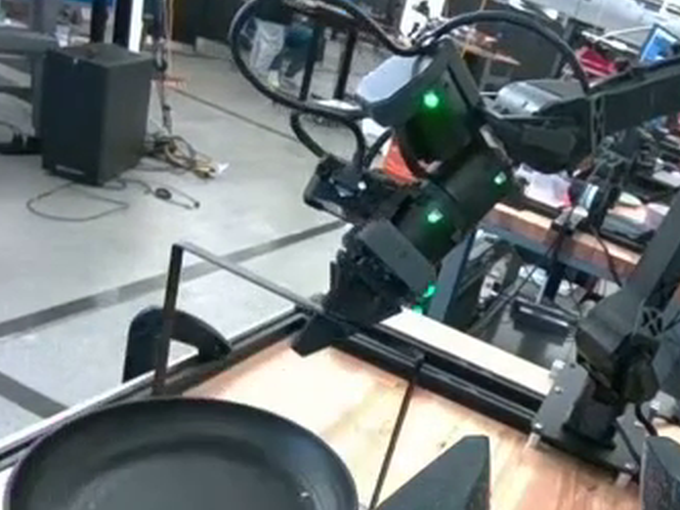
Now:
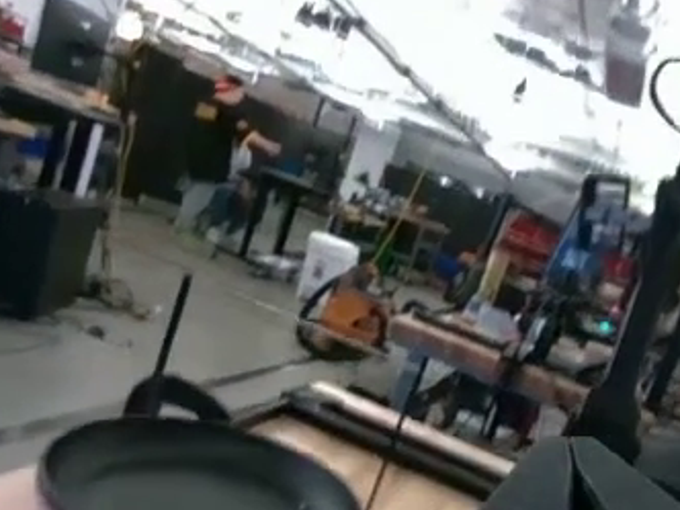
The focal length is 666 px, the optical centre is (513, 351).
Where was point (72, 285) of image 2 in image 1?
[135, 146]
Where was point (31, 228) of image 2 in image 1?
[84, 90]
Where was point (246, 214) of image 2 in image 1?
[304, 53]
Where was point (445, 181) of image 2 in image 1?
[513, 2]
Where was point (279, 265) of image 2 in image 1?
[339, 109]
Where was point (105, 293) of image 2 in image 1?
[169, 152]
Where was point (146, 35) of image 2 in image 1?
out of view
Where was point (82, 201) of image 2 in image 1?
[134, 54]
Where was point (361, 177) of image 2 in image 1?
[421, 6]
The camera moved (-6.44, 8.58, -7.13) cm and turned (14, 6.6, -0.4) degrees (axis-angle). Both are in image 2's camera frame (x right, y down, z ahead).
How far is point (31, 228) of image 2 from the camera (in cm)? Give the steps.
In image 1: (84, 90)
Lens distortion: too large to triangulate
Depth by eye ≈ 295.8 cm
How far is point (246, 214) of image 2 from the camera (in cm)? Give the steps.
In image 1: (304, 53)
Lens distortion: small
Without the rotation = (304, 53) rotated by (-14, -6.6, 0.4) degrees = (237, 223)
Disparity in x = 237 − 246 = -9 px, too small to triangulate
Depth by eye ≈ 527.1 cm
